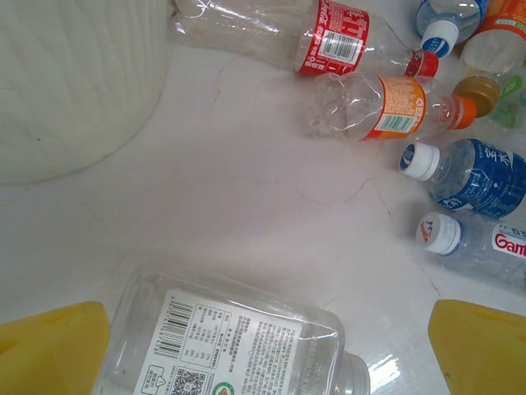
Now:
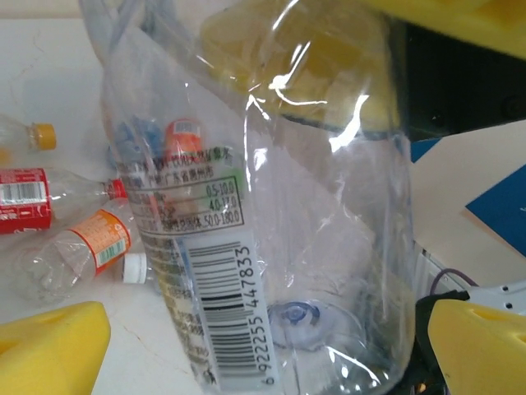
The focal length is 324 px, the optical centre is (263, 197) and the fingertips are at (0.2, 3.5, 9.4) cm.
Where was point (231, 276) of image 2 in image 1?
out of view
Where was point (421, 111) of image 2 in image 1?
out of view
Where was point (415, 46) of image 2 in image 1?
out of view
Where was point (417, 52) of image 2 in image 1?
out of view
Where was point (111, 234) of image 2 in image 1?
[409, 105]
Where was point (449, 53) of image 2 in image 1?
out of view
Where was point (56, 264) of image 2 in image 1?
[349, 97]
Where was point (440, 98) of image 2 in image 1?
out of view
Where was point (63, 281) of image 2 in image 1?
[345, 117]
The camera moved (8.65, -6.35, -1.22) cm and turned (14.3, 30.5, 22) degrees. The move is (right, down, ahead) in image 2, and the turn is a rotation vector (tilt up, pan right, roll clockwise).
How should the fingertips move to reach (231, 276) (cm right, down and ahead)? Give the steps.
Match in image 1: out of view, so can't triangulate
Depth ≈ 8.8 cm
Right of the camera = (x - centre x) · depth / focal length = (231 - 263) · 8.8 / 324 = -0.9 cm
Down from the camera = (y - centre y) · depth / focal length = (276 - 197) · 8.8 / 324 = 2.1 cm
Offset = (right, down, depth) - fingertips = (-0.9, 2.1, 8.8) - (0.2, 3.5, 9.4) = (-1.1, -1.4, -0.6) cm
Between the fingers? maybe
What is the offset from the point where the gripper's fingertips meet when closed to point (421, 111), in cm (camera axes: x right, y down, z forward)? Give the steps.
Match in image 1: out of view, so can't triangulate
Depth ≈ 11.0 cm
Right of the camera = (x - centre x) · depth / focal length = (421 - 263) · 11.0 / 324 = 5.4 cm
Down from the camera = (y - centre y) · depth / focal length = (111 - 197) · 11.0 / 324 = -2.9 cm
Offset = (right, down, depth) - fingertips = (5.4, -2.9, 11.0) - (0.2, 3.5, 9.4) = (5.2, -6.4, 1.6) cm
Between the fingers? no
